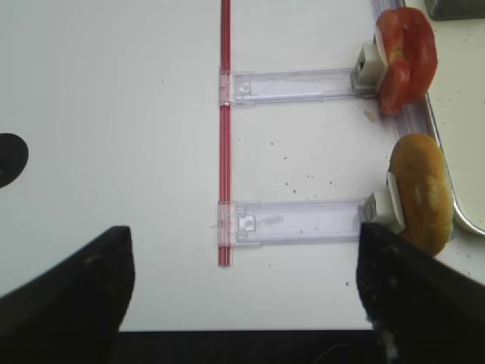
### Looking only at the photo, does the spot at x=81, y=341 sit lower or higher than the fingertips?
lower

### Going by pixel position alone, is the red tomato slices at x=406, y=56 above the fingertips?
yes

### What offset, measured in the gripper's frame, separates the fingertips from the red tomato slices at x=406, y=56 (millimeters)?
right by 137 mm; up by 40 mm; forward by 220 mm

